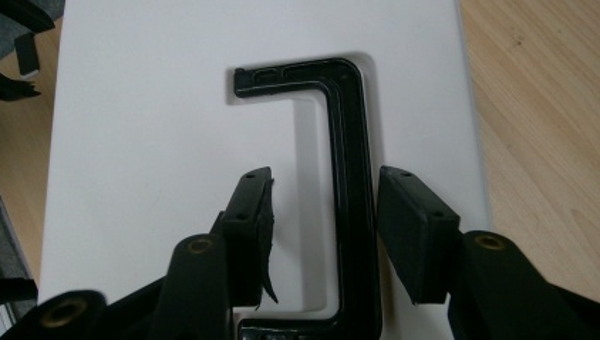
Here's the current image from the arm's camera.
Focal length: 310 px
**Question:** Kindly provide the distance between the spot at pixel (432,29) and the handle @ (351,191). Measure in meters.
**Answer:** Approx. 0.066 meters

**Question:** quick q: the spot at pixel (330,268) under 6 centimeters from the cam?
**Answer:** No

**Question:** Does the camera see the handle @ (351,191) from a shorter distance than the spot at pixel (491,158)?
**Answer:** Yes

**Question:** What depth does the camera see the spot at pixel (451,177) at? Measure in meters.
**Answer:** Approx. 0.098 meters

